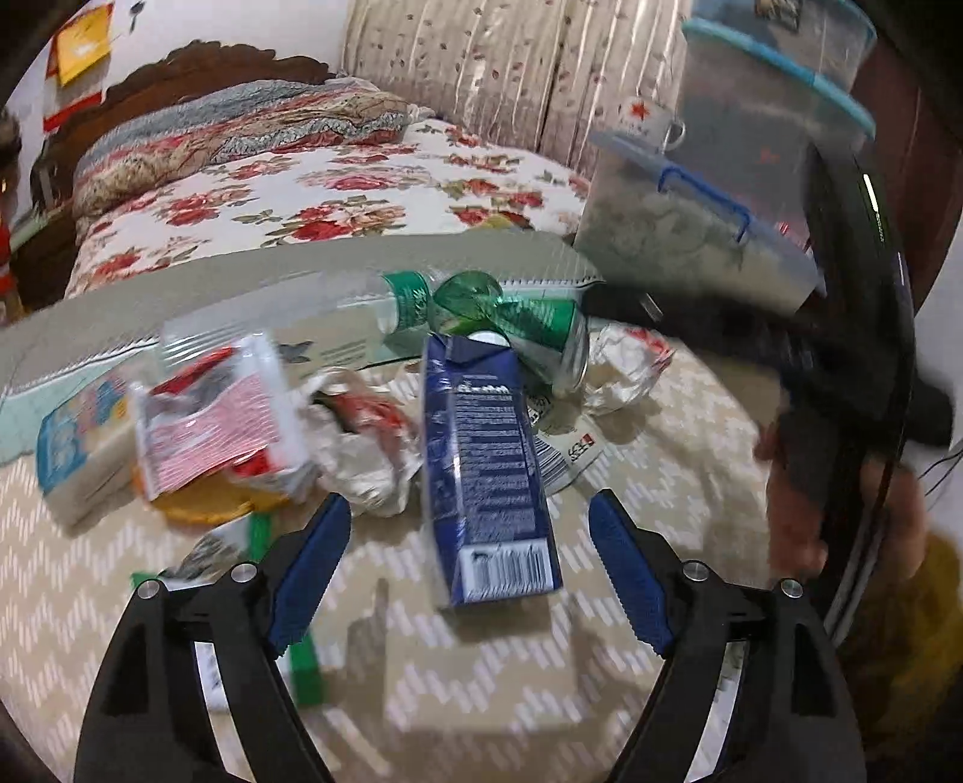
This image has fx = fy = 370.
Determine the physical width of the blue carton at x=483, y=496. ~4.6 cm
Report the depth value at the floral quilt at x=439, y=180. ~81.5 cm
